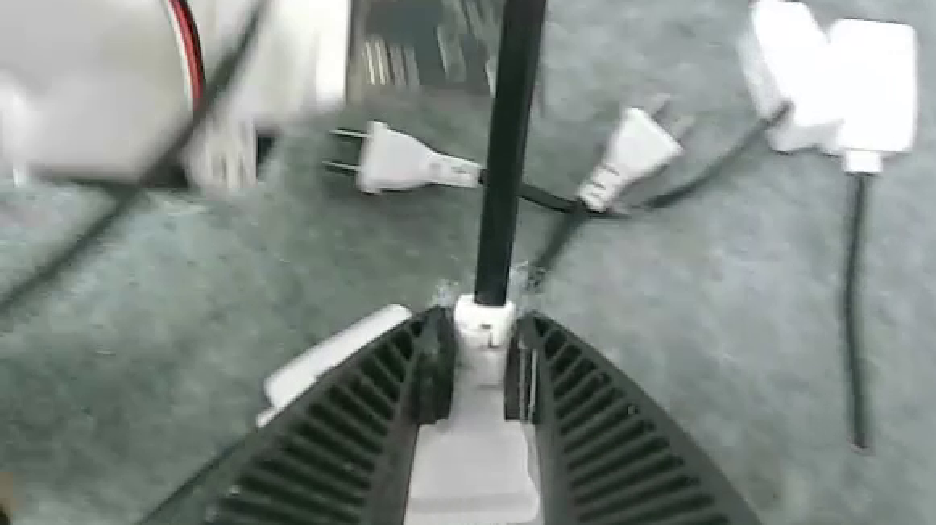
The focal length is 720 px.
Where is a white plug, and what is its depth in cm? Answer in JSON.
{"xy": [785, 49], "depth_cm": 26.8}
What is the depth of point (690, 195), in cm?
26.7
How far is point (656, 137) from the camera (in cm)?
26.9
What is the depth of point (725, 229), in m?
0.27
